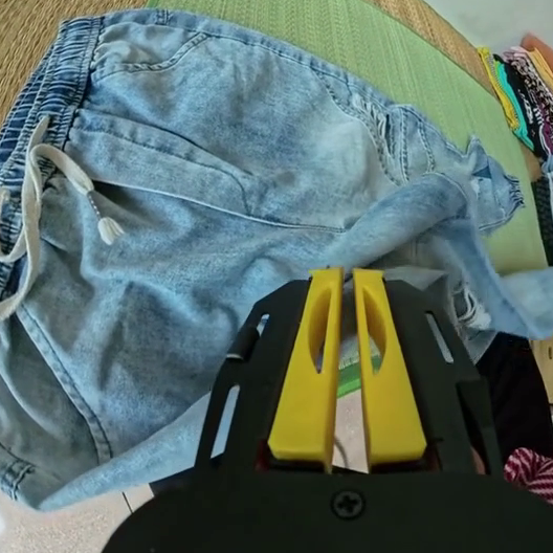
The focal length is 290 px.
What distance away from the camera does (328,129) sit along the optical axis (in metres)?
0.304

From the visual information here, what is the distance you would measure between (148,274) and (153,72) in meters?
0.180

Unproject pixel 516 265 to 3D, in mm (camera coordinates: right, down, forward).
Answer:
(527, -28, 506)

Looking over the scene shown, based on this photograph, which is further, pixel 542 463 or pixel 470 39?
pixel 470 39

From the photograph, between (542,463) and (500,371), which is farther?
(500,371)

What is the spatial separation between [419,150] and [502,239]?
0.286 metres

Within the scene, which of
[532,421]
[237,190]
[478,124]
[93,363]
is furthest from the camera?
[478,124]

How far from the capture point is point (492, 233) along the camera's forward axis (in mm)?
460

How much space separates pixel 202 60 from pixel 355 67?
0.795 feet

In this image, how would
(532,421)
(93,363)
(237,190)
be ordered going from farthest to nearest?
(532,421) > (237,190) > (93,363)

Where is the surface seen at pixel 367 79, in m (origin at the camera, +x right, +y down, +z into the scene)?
(0.120, -0.300, 0.372)

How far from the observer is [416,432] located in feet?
0.190

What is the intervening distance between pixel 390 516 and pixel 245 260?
20.0 cm

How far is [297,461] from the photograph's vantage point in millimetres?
61

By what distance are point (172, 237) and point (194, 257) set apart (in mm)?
21

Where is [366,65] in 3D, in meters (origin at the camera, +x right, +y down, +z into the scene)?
(0.121, -0.332, 0.377)

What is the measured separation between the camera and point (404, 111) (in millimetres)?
390

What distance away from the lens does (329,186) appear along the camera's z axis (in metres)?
0.284

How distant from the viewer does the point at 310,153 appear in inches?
11.25

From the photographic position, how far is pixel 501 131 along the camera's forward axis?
62.7 centimetres

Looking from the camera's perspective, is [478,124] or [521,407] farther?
[478,124]

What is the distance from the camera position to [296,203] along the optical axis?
0.845 ft

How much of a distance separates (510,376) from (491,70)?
100.9 centimetres
